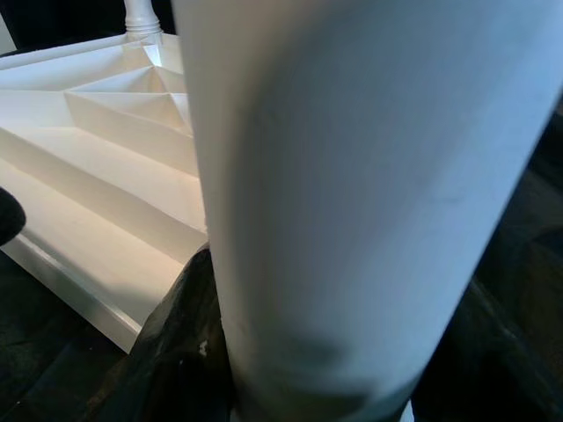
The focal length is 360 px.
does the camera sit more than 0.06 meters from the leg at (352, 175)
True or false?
false
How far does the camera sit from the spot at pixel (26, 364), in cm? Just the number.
14.0
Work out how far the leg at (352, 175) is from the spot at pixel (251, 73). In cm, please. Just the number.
1.8
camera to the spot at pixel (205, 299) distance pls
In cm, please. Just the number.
6.4
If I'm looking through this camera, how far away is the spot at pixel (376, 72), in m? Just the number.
0.039
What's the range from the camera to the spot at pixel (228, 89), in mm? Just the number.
45
